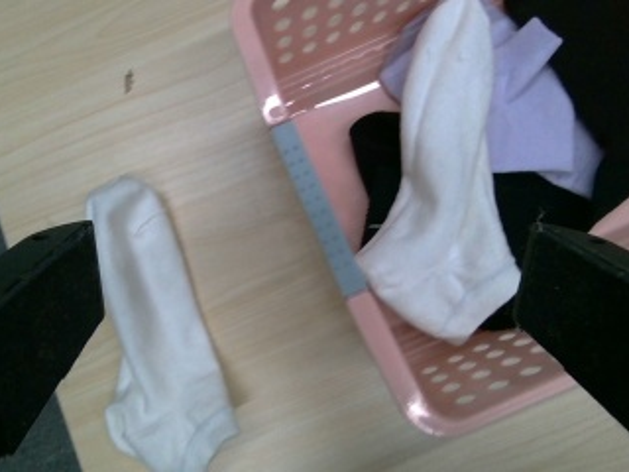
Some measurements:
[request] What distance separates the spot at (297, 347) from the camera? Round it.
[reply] 10 inches.
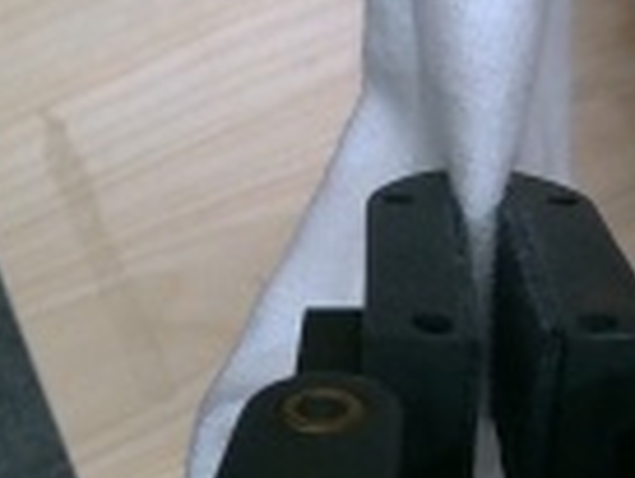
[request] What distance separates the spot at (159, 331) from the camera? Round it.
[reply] 11 inches.
